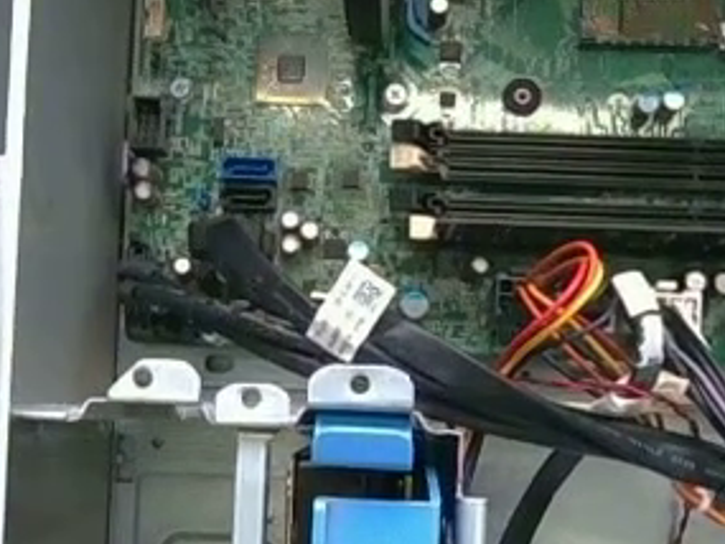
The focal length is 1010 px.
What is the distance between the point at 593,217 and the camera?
305mm

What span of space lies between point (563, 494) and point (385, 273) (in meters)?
0.091

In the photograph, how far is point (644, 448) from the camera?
0.251 metres

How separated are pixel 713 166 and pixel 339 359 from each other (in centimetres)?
13.7

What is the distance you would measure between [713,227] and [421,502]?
172 millimetres

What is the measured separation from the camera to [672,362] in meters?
0.260

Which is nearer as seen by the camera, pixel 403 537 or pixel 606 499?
pixel 403 537

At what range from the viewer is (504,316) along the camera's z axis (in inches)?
11.88

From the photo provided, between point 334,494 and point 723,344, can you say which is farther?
point 723,344

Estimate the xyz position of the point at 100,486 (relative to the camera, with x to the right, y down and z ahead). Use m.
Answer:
(-0.080, 0.065, 0.301)

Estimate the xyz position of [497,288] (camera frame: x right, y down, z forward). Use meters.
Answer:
(0.038, 0.005, 0.290)

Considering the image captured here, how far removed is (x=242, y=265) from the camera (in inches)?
9.98

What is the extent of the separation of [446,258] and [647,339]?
0.257 ft

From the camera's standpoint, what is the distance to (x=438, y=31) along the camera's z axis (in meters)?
0.322

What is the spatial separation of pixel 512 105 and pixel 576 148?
0.97 inches

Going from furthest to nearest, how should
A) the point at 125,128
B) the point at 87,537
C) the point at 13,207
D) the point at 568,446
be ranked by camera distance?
1. the point at 125,128
2. the point at 87,537
3. the point at 568,446
4. the point at 13,207

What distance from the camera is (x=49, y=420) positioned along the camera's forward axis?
172 mm

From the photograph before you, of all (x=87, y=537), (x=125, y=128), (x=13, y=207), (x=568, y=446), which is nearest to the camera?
(x=13, y=207)

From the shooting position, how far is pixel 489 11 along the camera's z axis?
1.058 feet

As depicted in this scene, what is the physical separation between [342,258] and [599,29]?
10.6 centimetres

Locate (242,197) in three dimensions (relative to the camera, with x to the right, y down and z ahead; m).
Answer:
(-0.036, -0.022, 0.309)

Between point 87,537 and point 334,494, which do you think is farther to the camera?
point 87,537

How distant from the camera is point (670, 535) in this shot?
31.6 centimetres
